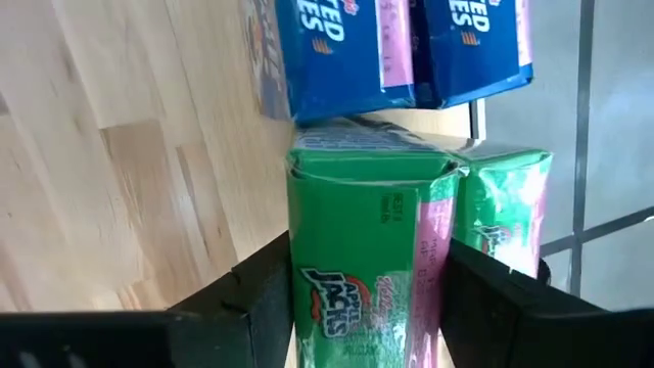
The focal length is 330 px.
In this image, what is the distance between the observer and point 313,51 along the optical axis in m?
0.10

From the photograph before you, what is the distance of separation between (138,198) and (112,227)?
0.093 feet

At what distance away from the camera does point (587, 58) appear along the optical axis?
1.46 metres

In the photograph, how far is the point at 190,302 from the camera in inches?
2.37

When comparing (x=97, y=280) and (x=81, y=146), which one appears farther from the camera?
(x=97, y=280)

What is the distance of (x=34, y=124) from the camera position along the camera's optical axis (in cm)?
21.5

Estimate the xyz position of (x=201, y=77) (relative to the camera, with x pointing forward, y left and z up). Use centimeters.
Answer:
(19.9, 7.9, 6.6)

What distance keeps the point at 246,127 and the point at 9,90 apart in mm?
151

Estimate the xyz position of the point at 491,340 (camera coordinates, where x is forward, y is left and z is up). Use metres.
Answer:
(0.067, -0.032, -0.032)

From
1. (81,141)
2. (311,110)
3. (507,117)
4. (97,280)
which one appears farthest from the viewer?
(507,117)

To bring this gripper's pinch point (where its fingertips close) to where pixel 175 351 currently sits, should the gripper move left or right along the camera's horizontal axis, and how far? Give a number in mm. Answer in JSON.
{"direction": "left", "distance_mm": 28}

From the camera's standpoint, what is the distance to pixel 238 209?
22.3cm

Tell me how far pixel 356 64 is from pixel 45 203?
0.25m

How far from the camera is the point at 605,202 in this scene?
5.575ft

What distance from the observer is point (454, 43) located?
107 mm

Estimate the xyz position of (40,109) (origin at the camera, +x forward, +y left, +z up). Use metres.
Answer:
(0.214, 0.191, 0.050)

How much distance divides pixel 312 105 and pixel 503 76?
0.07m

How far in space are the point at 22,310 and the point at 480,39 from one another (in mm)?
331

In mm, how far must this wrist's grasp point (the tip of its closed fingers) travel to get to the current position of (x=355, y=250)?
33

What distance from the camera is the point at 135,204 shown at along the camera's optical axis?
24.5cm

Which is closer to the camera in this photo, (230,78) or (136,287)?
(230,78)

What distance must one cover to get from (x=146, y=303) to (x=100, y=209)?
83 millimetres

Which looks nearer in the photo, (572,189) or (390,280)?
(390,280)

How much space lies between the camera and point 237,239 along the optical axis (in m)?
0.23

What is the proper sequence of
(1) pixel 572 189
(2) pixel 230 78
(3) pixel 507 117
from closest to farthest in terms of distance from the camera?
(2) pixel 230 78
(3) pixel 507 117
(1) pixel 572 189

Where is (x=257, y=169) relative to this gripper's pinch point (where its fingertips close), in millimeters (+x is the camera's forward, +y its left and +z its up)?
(112, 61, 30)

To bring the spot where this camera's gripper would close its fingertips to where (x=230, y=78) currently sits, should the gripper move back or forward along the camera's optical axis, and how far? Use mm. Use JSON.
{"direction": "forward", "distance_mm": 95}
